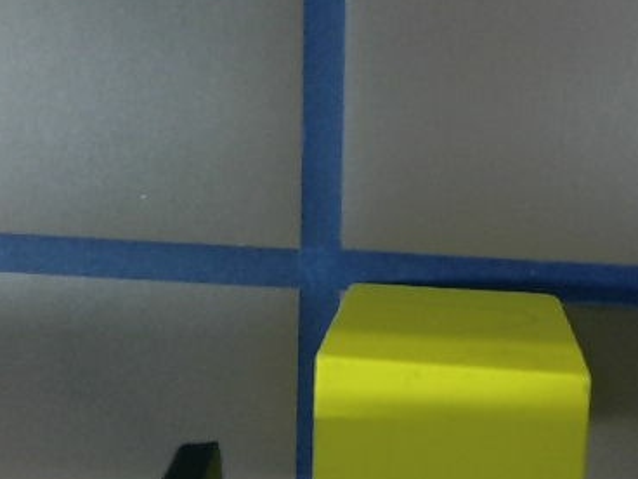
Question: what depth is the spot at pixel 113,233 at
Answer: 0.21 m.

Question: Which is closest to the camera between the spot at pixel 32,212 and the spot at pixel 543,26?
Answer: The spot at pixel 543,26.

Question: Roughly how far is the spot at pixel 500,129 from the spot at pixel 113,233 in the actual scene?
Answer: 0.10 m.

